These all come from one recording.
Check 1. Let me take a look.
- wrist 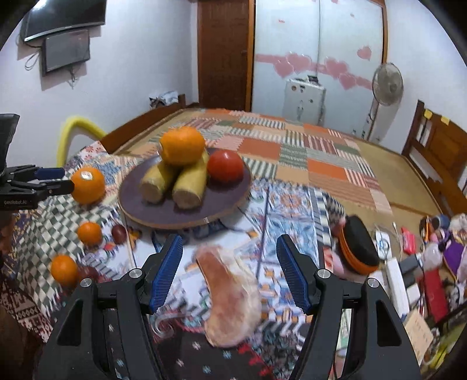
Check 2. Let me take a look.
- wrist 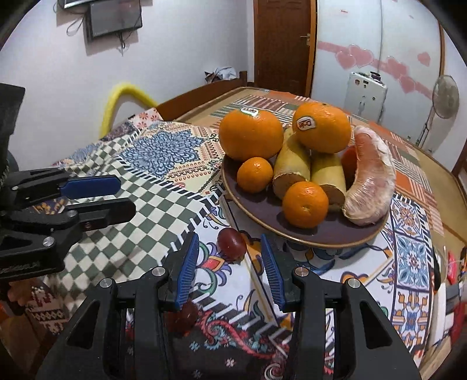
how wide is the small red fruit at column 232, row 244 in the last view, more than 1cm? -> Yes
